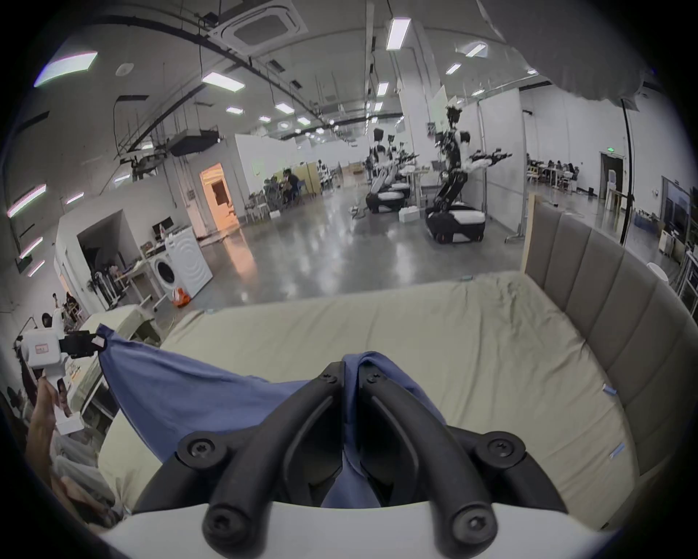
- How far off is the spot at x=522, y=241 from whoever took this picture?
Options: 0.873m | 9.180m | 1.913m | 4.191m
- 1.913m
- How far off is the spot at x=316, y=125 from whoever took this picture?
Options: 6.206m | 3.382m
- 6.206m
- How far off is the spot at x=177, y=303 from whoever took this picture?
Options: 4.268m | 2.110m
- 2.110m
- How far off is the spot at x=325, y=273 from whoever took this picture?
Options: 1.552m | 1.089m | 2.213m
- 2.213m
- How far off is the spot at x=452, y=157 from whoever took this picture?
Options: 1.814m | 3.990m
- 1.814m
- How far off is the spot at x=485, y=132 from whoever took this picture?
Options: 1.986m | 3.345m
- 1.986m
